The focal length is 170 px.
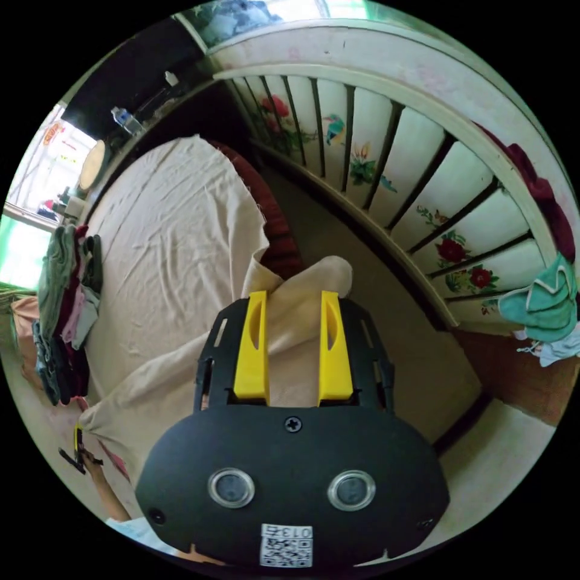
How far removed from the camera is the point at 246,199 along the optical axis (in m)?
0.207

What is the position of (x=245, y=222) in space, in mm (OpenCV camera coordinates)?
(-59, -92, 202)

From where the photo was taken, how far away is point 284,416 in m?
0.046

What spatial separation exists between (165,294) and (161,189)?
25.7 centimetres

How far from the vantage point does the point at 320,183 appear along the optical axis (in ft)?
2.308

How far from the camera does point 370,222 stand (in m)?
0.628

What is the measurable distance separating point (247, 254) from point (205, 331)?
115 mm

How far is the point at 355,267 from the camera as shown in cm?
95.2

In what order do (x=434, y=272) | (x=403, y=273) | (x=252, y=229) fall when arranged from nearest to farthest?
(x=252, y=229) < (x=434, y=272) < (x=403, y=273)

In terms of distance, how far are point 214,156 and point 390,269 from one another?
3.294ft

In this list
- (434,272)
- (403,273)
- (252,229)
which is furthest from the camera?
(403,273)

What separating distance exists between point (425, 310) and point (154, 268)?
1199 mm

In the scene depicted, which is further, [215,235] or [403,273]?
[403,273]

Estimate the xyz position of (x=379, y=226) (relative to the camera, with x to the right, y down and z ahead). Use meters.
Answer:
(0.368, -0.279, 0.612)

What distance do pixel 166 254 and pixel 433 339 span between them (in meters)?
1.304

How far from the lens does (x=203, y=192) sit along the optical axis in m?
0.232

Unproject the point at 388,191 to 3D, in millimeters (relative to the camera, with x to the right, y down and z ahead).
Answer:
(312, -326, 430)

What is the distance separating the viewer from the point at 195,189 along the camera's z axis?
0.780 ft

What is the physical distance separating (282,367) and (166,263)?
241 mm

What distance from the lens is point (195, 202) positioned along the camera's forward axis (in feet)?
0.763

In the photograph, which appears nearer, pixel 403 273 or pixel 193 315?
pixel 193 315

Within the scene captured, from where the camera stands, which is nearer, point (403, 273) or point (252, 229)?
point (252, 229)

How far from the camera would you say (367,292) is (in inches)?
36.41
